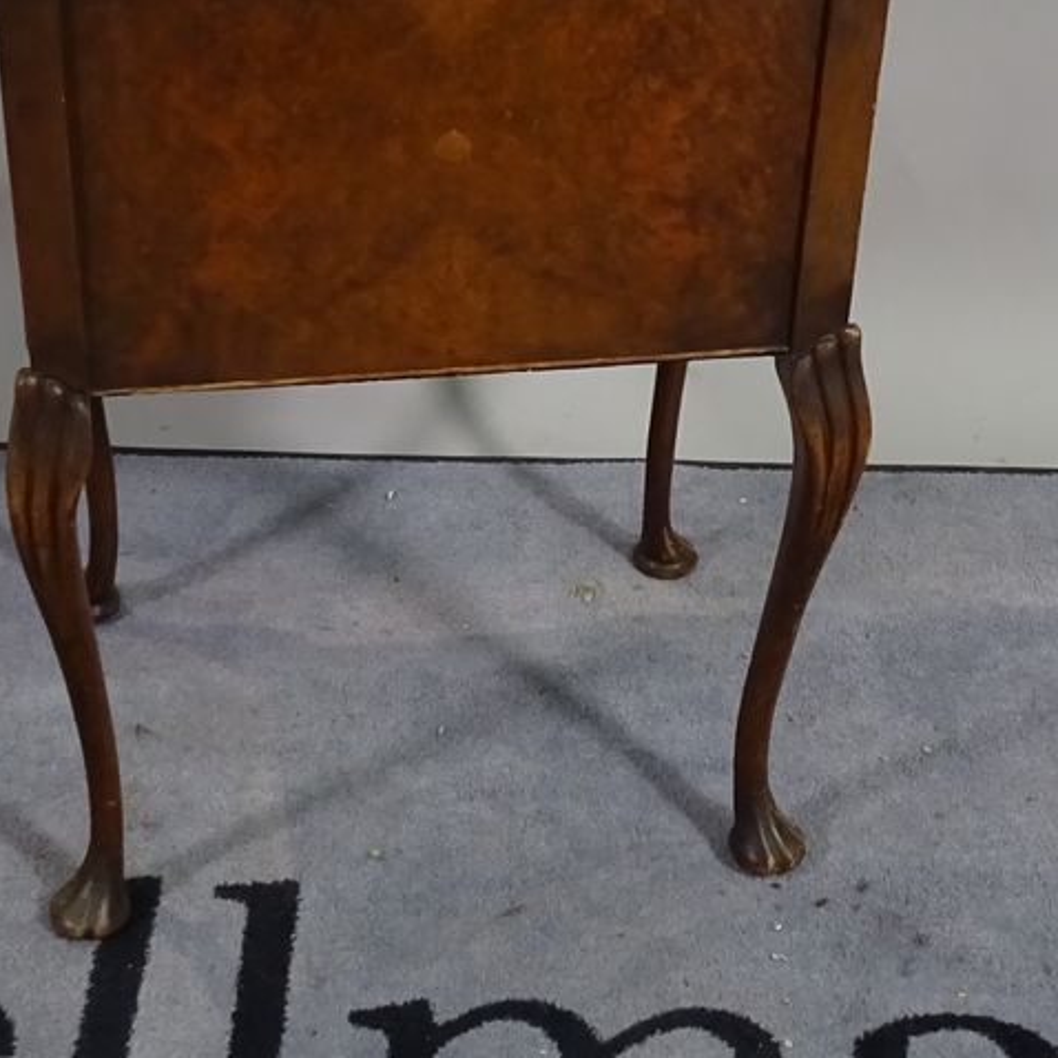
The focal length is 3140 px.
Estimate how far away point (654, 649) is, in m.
2.06
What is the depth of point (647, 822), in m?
1.90
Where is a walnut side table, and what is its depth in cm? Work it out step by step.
Position in the image: (423, 105)
Endpoints: (16, 158), (875, 43)
Size in pixels = sqrt((875 - 16)**2 + (158 - 43)**2) = 867 px
True size ~ 43.9 cm
Distance = focal length * true size / size in pixels = 3140 * 43.9 / 867 = 159.0 cm
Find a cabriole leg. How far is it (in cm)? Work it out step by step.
Position in the image: (69, 625)
Endpoints: (34, 372), (105, 935)
Size in pixels = sqrt((105 - 34)**2 + (935 - 372)**2) = 567 px
True size ~ 30.3 cm
Distance = focal length * true size / size in pixels = 3140 * 30.3 / 567 = 167.8 cm
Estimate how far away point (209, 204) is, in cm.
158.6
